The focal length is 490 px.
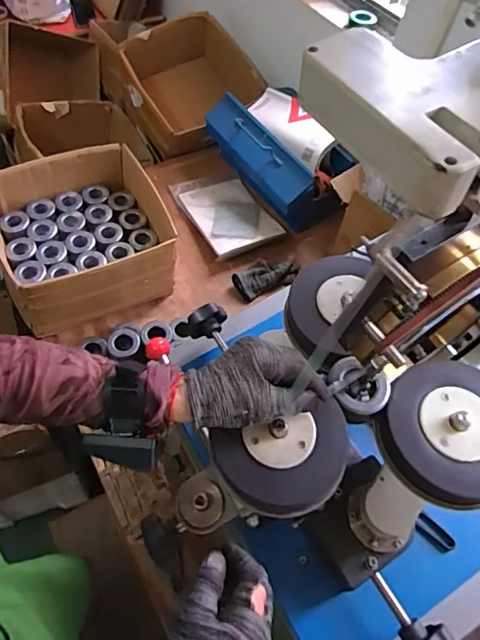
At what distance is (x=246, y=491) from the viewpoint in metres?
0.486

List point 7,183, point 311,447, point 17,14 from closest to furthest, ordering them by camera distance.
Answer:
point 311,447 → point 7,183 → point 17,14

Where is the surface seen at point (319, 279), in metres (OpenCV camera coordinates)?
(0.093, -0.050, 0.590)

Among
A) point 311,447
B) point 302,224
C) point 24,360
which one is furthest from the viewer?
point 302,224

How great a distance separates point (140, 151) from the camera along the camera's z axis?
1.455 m

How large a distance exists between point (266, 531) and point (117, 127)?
3.954 ft

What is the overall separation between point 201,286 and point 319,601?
25.19 inches

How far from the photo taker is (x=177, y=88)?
1389 millimetres

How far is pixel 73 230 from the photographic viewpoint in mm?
1027

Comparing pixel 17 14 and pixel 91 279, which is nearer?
pixel 91 279

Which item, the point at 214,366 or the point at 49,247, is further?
the point at 49,247

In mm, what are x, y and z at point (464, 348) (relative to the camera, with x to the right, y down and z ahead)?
(289, 33, 666)

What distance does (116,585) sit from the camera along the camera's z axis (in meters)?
1.360

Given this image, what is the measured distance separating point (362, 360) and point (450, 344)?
8.99 inches

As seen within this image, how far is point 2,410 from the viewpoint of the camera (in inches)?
16.37

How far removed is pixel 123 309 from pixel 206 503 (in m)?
0.553

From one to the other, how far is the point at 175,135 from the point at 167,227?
341 millimetres

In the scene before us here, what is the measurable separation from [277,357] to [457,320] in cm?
31.8

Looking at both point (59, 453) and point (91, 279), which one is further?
point (59, 453)

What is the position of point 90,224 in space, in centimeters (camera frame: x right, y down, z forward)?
(-33.0, -21.2, 104.7)

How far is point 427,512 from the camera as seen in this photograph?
2.216 ft

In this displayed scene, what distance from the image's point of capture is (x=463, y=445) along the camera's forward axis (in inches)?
19.65

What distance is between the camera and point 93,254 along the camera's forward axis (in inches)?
39.17
